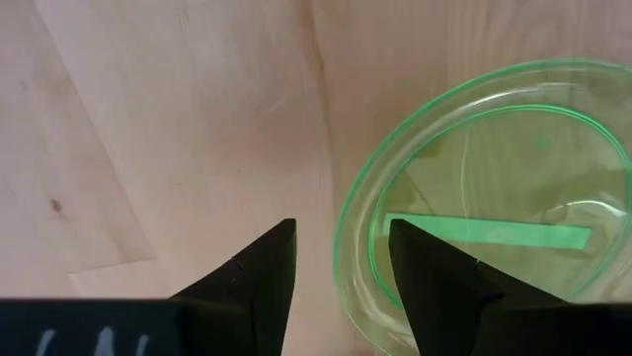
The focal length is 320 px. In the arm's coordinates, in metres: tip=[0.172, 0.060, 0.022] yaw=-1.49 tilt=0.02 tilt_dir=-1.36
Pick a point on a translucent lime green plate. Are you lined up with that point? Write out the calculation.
Translucent lime green plate: pixel (494, 199)
Spot straight below the gripper: (340, 197)
Gap right in the picture ≈ 0.070 m
Gap up in the picture ≈ -0.002 m
Picture right, in the arm's axes = (cos(yaw), sin(yaw)) = (cos(-1.49), sin(-1.49)) = (0.081, -0.997)
Picture up, in the arm's axes = (-sin(yaw), cos(yaw)) = (0.997, 0.081)
Move = gap right * picture right + gap up * picture up = 0.070 * (0.081, -0.997) + (-0.002) * (0.997, 0.081) = (0.004, -0.070) m
Target = tip + move = (0.172, 0.060) + (0.004, -0.070) = (0.176, -0.010) m
Length of the move = sqrt(0.004^2 + (-0.070)^2) = 0.070 m
Lined up (within 0.02 m)? 0.070 >= 0.02, so no
